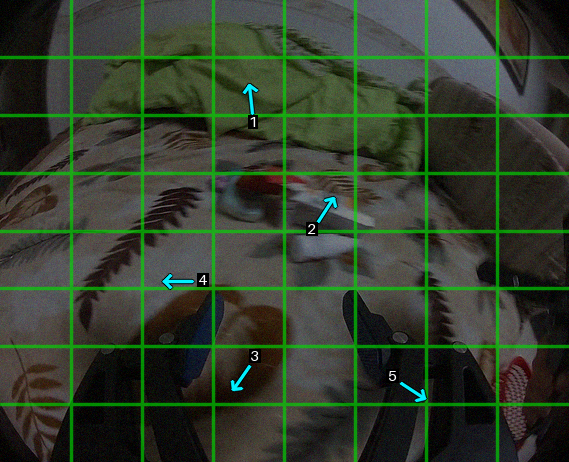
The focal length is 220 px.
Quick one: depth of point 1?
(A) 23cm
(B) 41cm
B
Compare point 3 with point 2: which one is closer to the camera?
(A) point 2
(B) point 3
B
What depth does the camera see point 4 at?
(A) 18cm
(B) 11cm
A
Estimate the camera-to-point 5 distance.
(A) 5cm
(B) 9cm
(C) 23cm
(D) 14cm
D
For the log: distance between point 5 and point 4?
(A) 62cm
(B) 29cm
B
